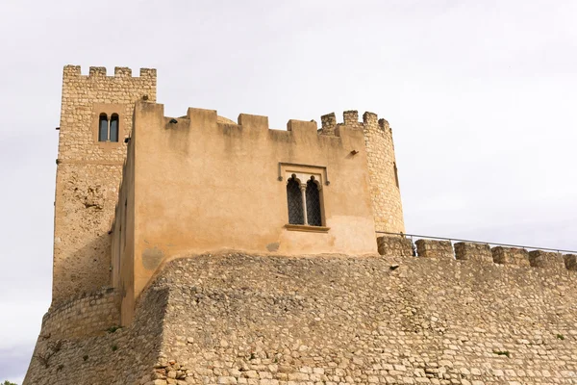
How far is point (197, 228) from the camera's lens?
15898 millimetres

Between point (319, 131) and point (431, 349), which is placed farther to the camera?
point (319, 131)

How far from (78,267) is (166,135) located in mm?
8286

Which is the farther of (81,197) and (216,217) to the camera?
(81,197)

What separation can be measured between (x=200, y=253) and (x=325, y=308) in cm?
273

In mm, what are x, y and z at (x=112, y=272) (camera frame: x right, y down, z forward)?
(-4903, 2231, 21625)

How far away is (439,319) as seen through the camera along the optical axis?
53.9 ft

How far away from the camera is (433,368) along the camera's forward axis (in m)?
15.3

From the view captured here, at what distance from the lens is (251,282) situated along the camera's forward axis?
49.9 feet

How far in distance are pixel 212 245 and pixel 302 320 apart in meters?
2.48

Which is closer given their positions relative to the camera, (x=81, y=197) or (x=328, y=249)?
(x=328, y=249)

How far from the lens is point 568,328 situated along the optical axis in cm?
1817

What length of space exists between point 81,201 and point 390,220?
9438 mm

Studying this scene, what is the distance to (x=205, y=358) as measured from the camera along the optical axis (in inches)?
523

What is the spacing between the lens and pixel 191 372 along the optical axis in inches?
511

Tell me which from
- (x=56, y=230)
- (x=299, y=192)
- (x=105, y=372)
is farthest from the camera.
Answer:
(x=56, y=230)

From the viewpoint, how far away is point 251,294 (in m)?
14.9

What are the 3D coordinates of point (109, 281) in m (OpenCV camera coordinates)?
(-5.17, 2.56, 22.42)

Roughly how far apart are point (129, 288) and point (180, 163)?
2.78 m

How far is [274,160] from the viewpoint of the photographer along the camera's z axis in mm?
17141

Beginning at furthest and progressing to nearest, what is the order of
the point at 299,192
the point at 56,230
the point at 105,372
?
the point at 56,230 > the point at 299,192 > the point at 105,372

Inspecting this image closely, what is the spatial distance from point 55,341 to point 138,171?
15.4 feet

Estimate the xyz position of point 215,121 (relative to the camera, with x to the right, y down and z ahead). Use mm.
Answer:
(-1576, -1534, 16891)
